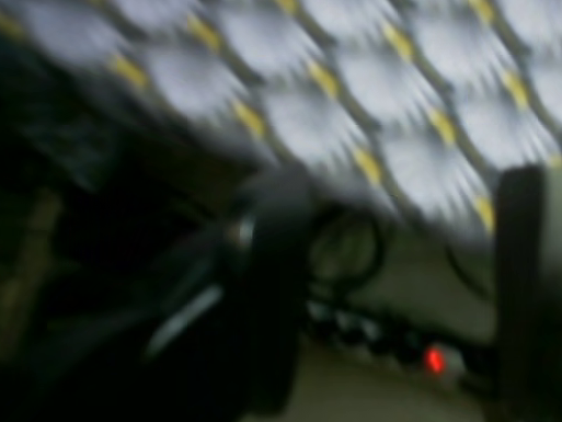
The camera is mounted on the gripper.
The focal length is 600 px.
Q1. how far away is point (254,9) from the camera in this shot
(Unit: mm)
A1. About 194 millimeters

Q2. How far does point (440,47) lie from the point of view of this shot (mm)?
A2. About 182 millimeters

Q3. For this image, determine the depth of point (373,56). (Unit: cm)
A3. About 18.6 centimeters

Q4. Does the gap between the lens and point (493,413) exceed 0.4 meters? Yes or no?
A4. Yes

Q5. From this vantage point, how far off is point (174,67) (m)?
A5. About 0.197 meters

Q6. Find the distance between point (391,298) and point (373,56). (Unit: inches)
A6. About 30.6 inches

